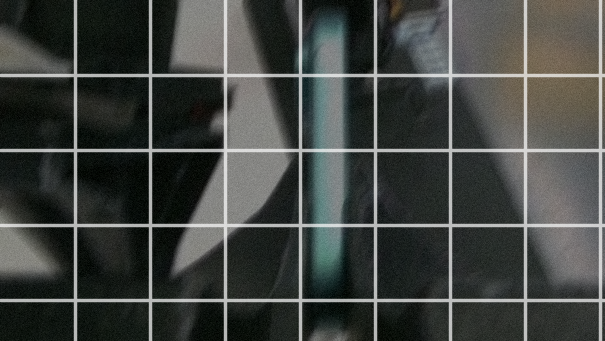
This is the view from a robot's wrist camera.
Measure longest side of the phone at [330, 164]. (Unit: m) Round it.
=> 0.07 m.
